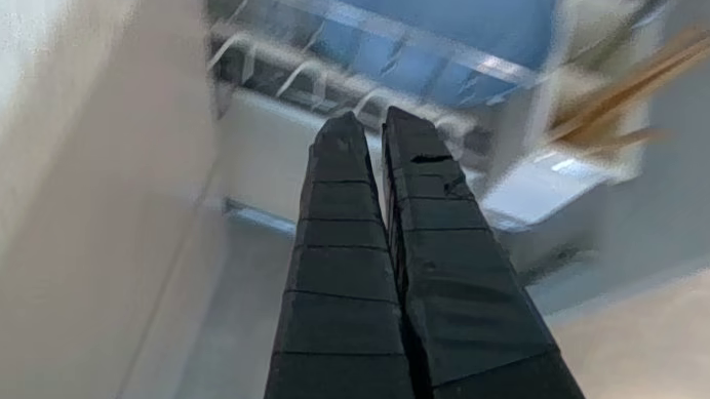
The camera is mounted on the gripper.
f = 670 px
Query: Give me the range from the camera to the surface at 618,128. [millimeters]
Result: 480 millimeters.
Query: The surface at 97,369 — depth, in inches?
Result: 16.5 inches.
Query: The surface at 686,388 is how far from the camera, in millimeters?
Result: 1062 millimeters.
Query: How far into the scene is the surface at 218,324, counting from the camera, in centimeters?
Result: 96.7 centimeters.
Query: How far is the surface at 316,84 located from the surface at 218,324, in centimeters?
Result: 48.0 centimeters.
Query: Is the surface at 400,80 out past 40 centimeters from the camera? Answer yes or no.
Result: Yes.
